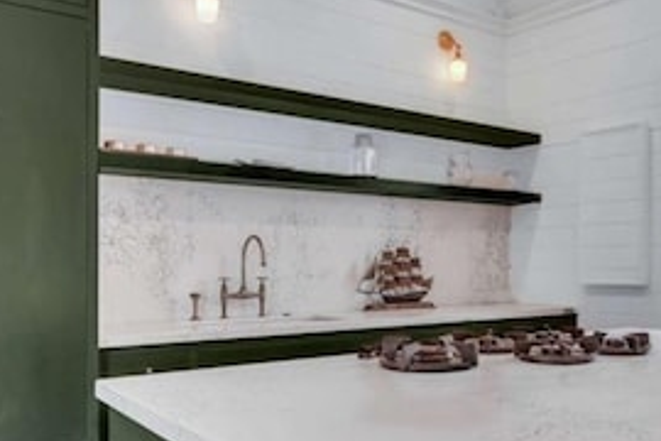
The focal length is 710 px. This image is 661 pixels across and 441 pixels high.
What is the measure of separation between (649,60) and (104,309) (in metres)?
2.97

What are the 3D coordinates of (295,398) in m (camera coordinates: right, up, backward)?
(-0.06, -0.33, -1.34)

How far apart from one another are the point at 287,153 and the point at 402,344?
2.09 m

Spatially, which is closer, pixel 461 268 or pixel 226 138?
pixel 226 138

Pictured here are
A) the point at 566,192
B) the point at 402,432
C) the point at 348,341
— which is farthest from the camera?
the point at 566,192

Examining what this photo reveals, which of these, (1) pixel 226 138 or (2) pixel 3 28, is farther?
(1) pixel 226 138

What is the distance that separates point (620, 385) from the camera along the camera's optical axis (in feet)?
4.51

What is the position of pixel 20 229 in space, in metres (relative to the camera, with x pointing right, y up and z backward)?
(-0.96, -0.04, -2.48)

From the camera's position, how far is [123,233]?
326cm

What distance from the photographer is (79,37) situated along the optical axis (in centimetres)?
261

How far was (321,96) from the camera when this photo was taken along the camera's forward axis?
360 cm

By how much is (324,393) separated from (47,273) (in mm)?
1439

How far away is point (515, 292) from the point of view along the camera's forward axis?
177 inches

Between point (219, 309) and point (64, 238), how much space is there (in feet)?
3.36

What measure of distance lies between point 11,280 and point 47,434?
0.52 metres

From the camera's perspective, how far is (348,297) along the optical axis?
151 inches

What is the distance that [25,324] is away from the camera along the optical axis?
2.47 m

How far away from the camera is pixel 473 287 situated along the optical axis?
436cm

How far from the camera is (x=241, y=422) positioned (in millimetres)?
1138

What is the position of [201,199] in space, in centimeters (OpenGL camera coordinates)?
(-56, 8, -345)

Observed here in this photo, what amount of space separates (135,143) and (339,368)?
1.93 metres

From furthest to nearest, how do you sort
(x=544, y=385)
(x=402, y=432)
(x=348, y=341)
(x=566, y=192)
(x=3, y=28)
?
(x=566, y=192)
(x=348, y=341)
(x=3, y=28)
(x=544, y=385)
(x=402, y=432)

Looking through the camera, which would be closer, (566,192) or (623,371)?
(623,371)
